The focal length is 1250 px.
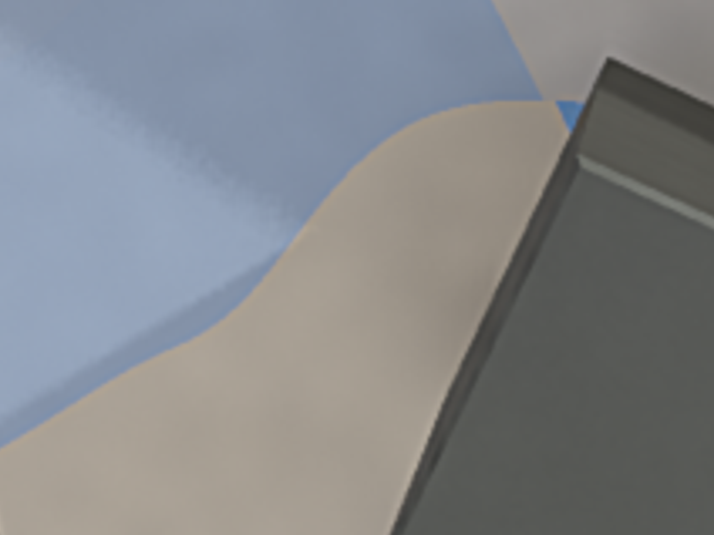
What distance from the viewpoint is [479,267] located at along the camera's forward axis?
0.419 feet

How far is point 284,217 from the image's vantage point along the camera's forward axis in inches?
5.16

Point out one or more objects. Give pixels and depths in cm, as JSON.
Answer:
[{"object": "block", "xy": [682, 418], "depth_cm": 8.8}]

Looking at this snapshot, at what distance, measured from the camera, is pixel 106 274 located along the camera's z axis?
0.138 m

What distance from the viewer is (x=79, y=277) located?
13.9cm

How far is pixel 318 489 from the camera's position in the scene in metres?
0.141

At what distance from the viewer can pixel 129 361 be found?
141 mm
